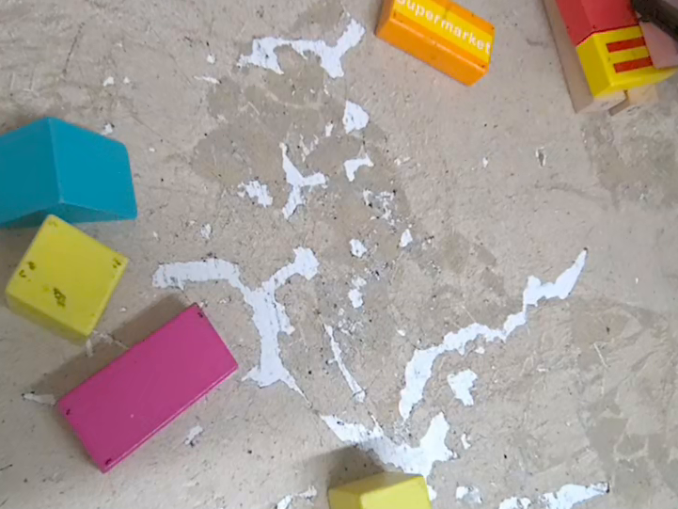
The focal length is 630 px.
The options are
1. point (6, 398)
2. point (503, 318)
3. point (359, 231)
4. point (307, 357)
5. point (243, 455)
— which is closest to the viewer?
point (6, 398)

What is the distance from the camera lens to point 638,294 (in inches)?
14.19

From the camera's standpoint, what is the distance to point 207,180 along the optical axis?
26.7 cm

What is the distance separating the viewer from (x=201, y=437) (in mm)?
241

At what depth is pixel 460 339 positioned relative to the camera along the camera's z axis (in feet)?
0.994

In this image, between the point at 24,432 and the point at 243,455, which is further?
the point at 243,455

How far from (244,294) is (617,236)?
220 millimetres

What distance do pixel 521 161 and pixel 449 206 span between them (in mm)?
55

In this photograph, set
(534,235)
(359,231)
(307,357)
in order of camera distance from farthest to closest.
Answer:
(534,235) → (359,231) → (307,357)

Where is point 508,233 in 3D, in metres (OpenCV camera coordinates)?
(0.085, -0.009, 0.330)

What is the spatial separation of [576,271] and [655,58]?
0.115 metres

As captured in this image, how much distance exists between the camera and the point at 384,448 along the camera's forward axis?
273 mm

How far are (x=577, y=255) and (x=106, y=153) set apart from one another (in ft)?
0.799

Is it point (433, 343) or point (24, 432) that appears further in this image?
point (433, 343)

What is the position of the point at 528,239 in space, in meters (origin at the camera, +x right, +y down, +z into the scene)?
(0.096, -0.006, 0.335)

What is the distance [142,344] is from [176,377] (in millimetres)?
17

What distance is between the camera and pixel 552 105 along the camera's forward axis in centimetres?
36.6

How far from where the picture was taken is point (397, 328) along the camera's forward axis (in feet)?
0.949

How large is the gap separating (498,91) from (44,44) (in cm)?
22.5

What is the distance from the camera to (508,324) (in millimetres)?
317

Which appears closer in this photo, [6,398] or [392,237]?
[6,398]

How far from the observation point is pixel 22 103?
24.2cm

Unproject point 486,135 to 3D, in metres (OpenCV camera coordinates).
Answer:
(0.076, -0.056, 0.339)
